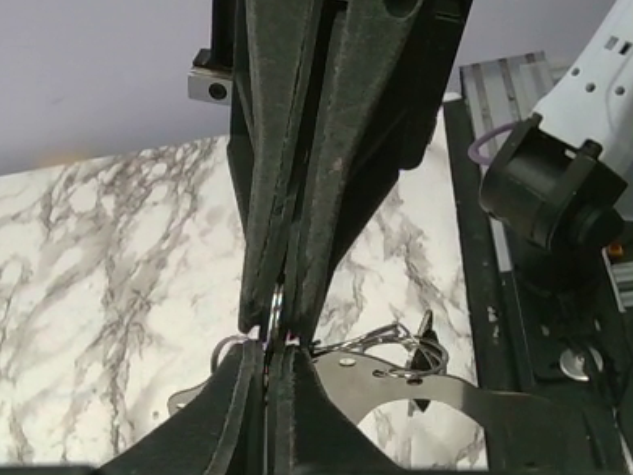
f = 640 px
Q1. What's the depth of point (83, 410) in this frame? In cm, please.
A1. 55.9 cm

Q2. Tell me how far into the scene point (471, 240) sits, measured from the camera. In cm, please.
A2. 58.7 cm

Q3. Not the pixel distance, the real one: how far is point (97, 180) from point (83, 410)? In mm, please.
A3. 326 mm

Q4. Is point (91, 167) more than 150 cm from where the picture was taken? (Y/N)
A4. N

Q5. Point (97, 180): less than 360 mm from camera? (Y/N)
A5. N

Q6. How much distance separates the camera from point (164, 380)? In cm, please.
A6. 56.2 cm

